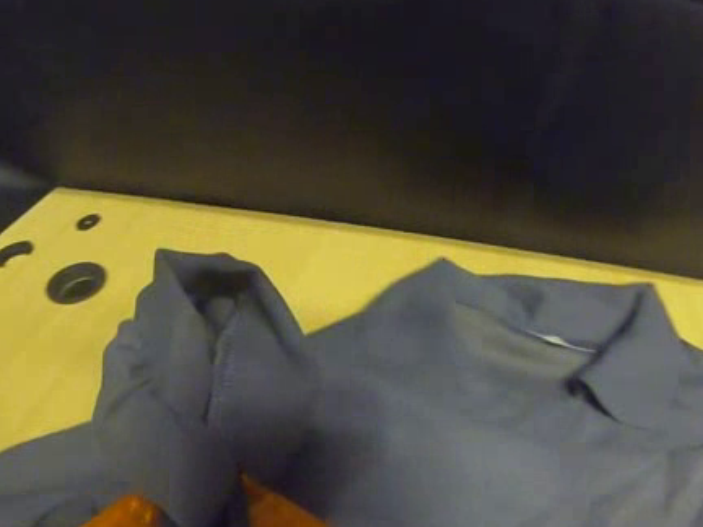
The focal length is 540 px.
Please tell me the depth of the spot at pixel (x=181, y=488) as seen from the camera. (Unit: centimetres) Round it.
The depth is 12 cm.
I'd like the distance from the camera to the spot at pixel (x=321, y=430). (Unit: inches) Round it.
It's roughly 9 in from the lens.
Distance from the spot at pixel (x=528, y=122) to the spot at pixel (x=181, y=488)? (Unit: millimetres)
My estimate is 272 mm.
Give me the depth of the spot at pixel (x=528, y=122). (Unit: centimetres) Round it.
Around 29 cm.
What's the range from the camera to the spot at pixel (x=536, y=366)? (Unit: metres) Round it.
0.28 m or so.
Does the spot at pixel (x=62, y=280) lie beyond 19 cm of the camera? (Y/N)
Y
